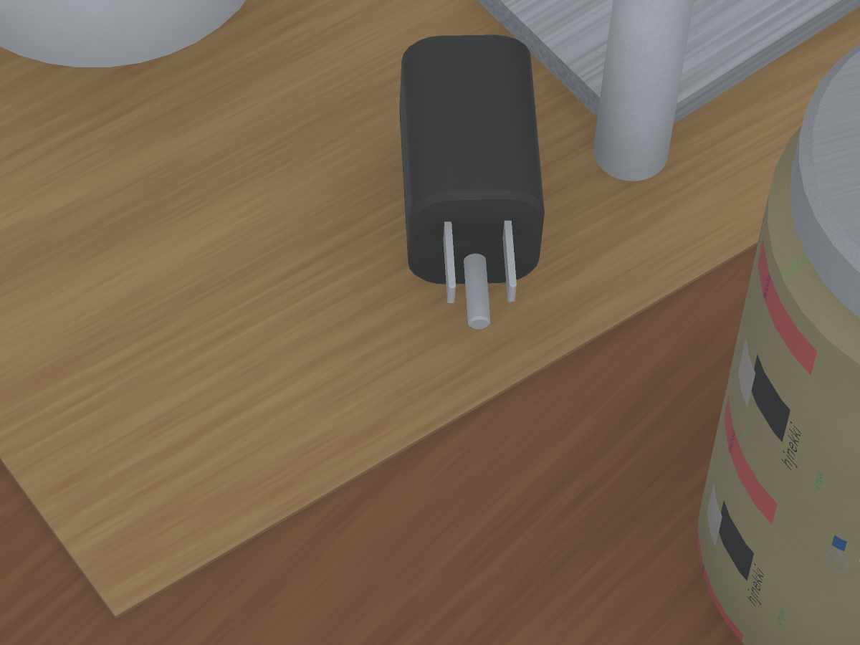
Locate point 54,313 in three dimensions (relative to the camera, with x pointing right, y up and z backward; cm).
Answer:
(-8.1, 0.2, -64.7)

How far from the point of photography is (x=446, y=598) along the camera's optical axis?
0.613 m

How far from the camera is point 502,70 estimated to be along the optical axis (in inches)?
25.44

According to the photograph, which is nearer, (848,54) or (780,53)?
(848,54)

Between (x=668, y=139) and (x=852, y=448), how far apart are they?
0.155 meters

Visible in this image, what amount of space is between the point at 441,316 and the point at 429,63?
55 millimetres

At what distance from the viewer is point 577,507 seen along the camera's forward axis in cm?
62.6

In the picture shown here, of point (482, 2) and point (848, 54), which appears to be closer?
point (848, 54)

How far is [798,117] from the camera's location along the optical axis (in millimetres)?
684

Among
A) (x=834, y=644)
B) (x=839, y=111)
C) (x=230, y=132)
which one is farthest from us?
(x=230, y=132)

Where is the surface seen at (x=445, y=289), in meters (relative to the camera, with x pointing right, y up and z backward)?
(0.003, 0.007, -0.654)

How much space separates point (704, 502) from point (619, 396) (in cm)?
4.4

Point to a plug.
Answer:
[471,165]

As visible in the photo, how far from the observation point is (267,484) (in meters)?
0.625

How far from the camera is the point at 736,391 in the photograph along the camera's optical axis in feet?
1.842

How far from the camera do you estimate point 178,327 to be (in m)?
0.646

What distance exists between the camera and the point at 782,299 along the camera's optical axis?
51.9 cm
